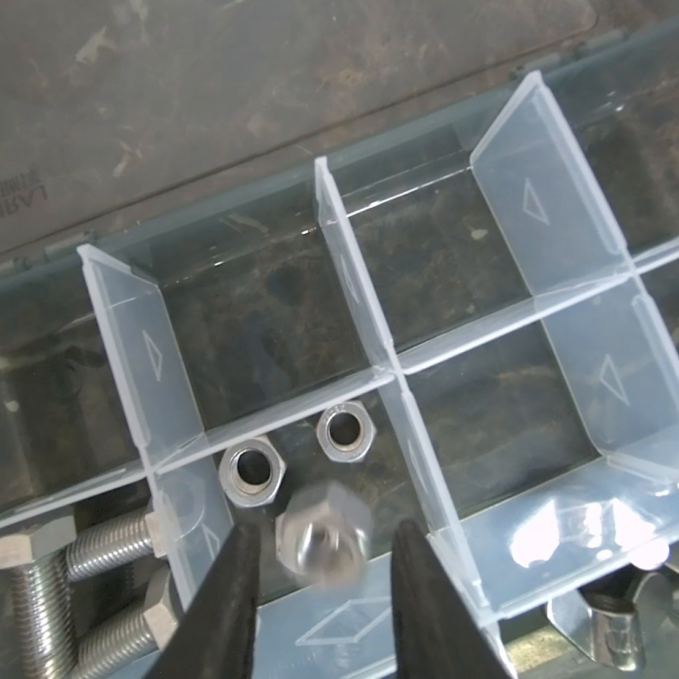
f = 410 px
Prompt: Would you say the screws is left or right of the gripper?
Response: left

Prompt: How far is the silver nut beyond where the jaws currently end, along the gripper axis? Answer in cm. Roughly is fine. Write numbers in words.
Response: three centimetres

Prompt: For the gripper to line up with the screws, what vertical move in the gripper's own frame is needed? Answer in cm. Roughly is fine. Write numbers in words.
Response: five centimetres down

Prompt: Suppose you drive the end effector forward by 3.9 centimetres. Would you still come up short of the screws?
Response: no

